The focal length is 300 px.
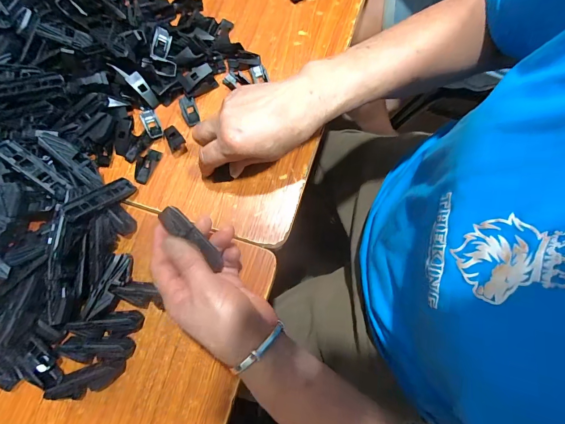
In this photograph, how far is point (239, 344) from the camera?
22.9cm

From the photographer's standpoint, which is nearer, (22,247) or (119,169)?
(22,247)

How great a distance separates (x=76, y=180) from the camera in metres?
0.32

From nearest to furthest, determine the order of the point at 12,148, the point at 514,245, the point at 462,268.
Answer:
the point at 514,245 → the point at 462,268 → the point at 12,148

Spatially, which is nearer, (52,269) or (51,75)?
(52,269)

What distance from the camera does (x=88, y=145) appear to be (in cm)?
34.3

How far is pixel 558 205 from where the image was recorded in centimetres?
17.6

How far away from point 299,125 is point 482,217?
160 millimetres

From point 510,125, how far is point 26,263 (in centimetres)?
44.6

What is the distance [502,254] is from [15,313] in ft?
1.35

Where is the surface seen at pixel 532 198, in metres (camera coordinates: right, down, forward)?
(0.157, -0.008, 0.188)

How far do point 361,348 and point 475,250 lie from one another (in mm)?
235

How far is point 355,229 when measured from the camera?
45.0 centimetres

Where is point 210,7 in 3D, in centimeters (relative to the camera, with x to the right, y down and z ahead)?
(-9.6, -27.4, 40.0)

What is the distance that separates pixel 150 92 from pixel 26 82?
0.14 meters

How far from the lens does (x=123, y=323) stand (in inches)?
11.79

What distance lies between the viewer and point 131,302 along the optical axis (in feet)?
1.04

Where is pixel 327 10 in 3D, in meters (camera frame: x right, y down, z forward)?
(0.059, -0.266, 0.396)

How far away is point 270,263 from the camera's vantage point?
32.6 cm

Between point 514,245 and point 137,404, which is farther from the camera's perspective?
point 137,404

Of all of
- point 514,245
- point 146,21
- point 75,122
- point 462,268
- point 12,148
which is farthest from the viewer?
point 146,21

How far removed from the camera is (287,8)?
399 mm

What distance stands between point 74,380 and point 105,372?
0.03 metres
